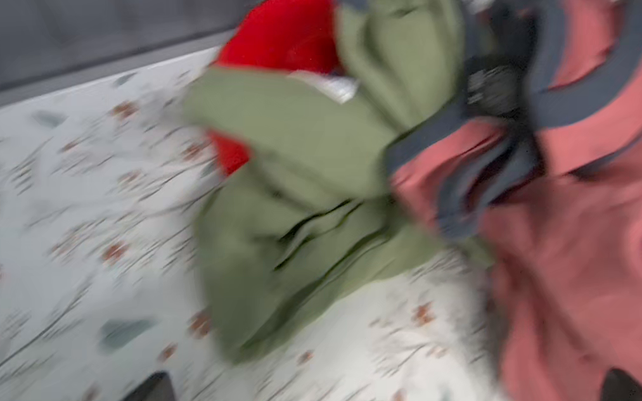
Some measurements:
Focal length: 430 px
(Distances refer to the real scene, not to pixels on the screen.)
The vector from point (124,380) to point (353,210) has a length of 6.3 in.
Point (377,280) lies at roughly 11.8 in from the camera.
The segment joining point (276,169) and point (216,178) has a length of 3.9 in.
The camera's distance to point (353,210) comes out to 11.1 in.
